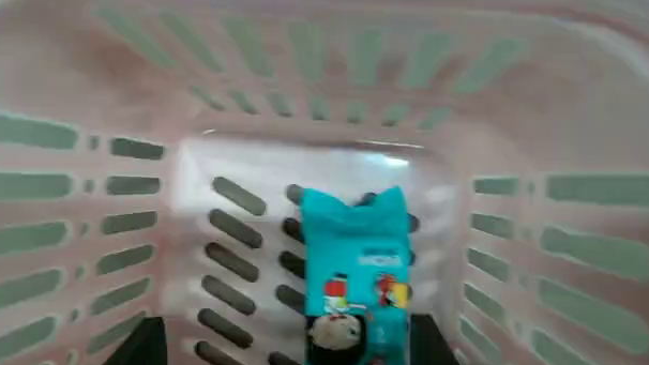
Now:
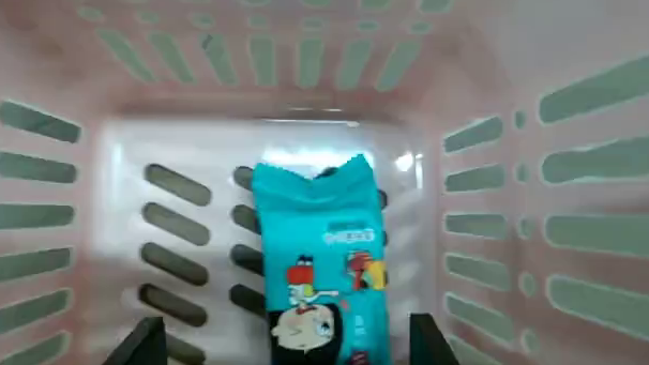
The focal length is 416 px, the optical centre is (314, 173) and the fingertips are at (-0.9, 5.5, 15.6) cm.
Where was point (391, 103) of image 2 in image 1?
[429, 140]
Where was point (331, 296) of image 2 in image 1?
[359, 309]
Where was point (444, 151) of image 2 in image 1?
[472, 190]
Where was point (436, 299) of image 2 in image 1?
[451, 316]
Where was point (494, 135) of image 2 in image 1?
[510, 192]
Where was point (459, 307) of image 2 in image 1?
[468, 329]
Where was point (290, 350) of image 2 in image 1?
[322, 348]
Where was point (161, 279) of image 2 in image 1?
[220, 273]
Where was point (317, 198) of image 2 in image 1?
[355, 222]
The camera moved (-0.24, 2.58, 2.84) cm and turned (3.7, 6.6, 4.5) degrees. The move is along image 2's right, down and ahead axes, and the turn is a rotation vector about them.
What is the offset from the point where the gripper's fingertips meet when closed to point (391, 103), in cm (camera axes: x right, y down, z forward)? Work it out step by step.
In image 1: (429, 140)
Lens distortion: small
With the camera's turn undone = (429, 140) rotated by (-3.7, -6.6, -4.5) degrees = (377, 161)
Disparity in y = 161 - 103 = 58 px
Pixels from centre = 161 - 173 = -12 px
Depth = (focal length · move down - pixels from centre · move ahead) / disparity = (416 · 2.58 - (-12) · 2.84) / 58 = (1073.28 - (-34.08)) / 58 = 1107.36 / 58 = 19.1 cm
Right of the camera = (x - centre x) · depth / focal length = (391 - 314) · 19.1 / 416 = 3.5 cm
Down from the camera = (y - centre y) · depth / focal length = (103 - 173) · 19.1 / 416 = -3.2 cm
Offset = (right, down, depth) - fingertips = (3.5, -3.2, 19.1) - (-0.9, 5.5, 15.6) = (4.4, -8.7, 3.5) cm
Is that point where the fingertips would close? no
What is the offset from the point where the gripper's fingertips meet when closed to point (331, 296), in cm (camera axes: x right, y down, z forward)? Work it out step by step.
In image 1: (359, 309)
Lens distortion: small
With the camera's turn undone = (359, 309) rotated by (-3.7, -6.6, -4.5) degrees = (323, 336)
Disparity in y = 336 - 296 = 40 px
Pixels from centre = 336 - 173 = 163 px
Depth = (focal length · move down - pixels from centre · move ahead) / disparity = (416 · 2.58 - 163 · 2.84) / 40 = (1073.28 - 462.92) / 40 = 610.36 / 40 = 15.3 cm
Right of the camera = (x - centre x) · depth / focal length = (331 - 314) · 15.3 / 416 = 0.6 cm
Down from the camera = (y - centre y) · depth / focal length = (296 - 173) · 15.3 / 416 = 4.5 cm
Offset = (right, down, depth) - fingertips = (0.6, 4.5, 15.3) - (-0.9, 5.5, 15.6) = (1.5, -1.0, -0.3) cm
Is that point where the fingertips would close? yes
